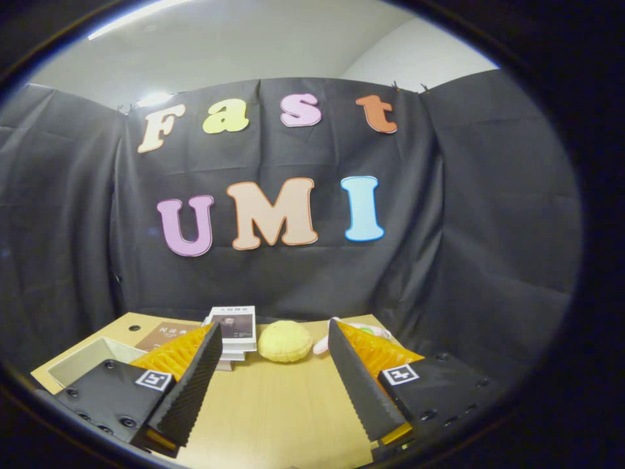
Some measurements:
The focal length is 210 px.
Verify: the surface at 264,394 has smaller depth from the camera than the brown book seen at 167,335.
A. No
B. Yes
B. Yes
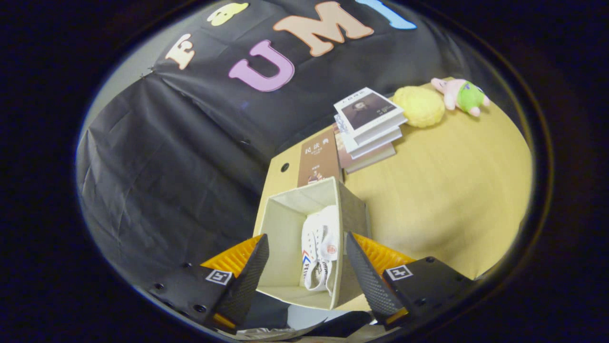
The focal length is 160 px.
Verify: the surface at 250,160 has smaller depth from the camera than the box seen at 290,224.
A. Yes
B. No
B. No
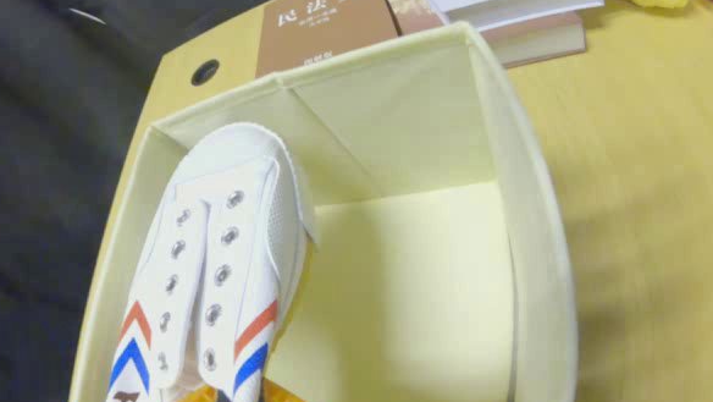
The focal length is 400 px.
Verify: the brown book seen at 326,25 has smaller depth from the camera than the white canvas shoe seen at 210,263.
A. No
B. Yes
A. No
